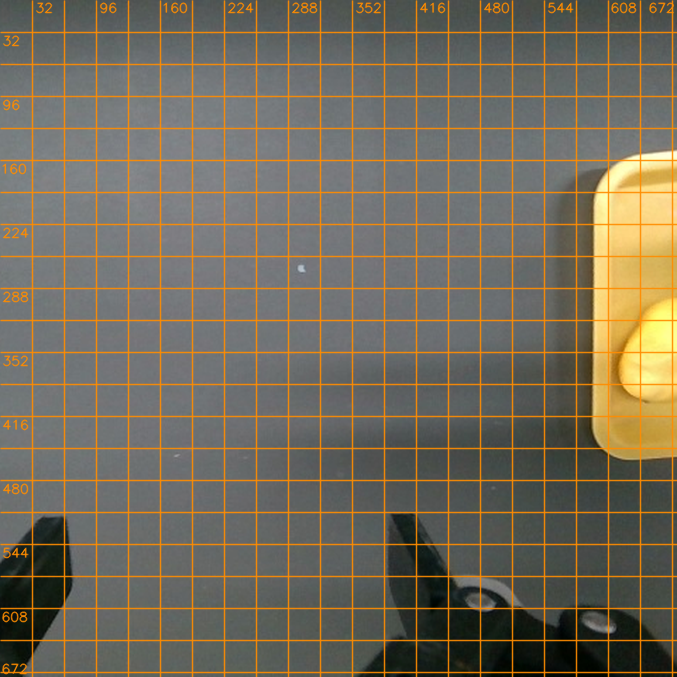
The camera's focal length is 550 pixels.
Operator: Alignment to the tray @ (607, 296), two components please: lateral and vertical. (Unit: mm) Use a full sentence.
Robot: For a straight-on approach to the tray @ (607, 296), shift the end effector 299 mm to the right and 76 mm up.
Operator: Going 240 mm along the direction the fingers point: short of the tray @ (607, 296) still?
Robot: Yep.
